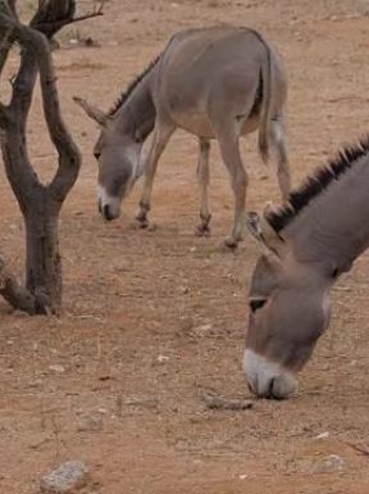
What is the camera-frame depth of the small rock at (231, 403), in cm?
1495.3
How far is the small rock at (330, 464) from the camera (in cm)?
1320.3
